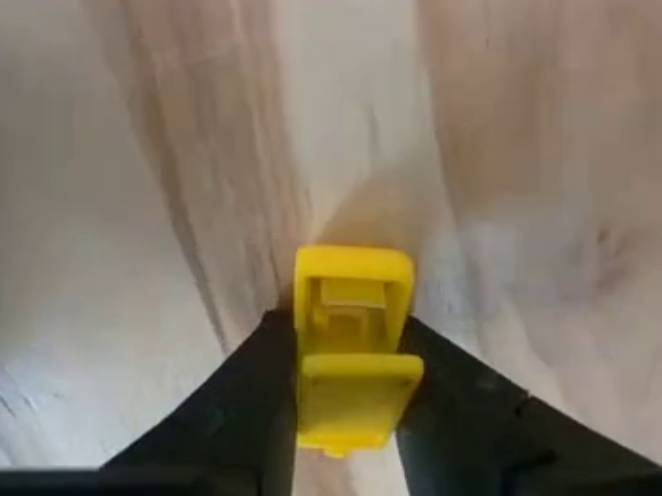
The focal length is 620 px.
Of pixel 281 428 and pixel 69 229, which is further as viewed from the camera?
pixel 69 229

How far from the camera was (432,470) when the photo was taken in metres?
0.081

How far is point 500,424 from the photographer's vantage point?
0.069 m

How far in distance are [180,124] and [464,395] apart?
0.192 ft

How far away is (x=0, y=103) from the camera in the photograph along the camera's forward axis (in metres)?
0.094

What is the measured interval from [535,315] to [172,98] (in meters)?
0.075

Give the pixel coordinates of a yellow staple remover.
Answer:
(351,350)

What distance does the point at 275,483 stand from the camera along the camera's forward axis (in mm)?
71

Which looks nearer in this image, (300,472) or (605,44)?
(605,44)

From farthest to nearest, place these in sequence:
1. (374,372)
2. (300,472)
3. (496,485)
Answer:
1. (300,472)
2. (374,372)
3. (496,485)

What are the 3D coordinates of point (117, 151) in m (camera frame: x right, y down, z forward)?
(-0.035, -0.016, 0.099)

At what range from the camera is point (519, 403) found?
7.4cm

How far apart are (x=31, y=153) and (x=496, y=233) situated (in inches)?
3.12

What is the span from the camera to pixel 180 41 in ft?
0.296

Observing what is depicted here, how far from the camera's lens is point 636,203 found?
10.5 cm

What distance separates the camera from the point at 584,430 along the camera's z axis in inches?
2.70

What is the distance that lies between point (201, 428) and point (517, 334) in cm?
7.1

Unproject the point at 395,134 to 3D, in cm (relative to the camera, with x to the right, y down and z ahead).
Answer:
(1.0, -1.8, 9.8)
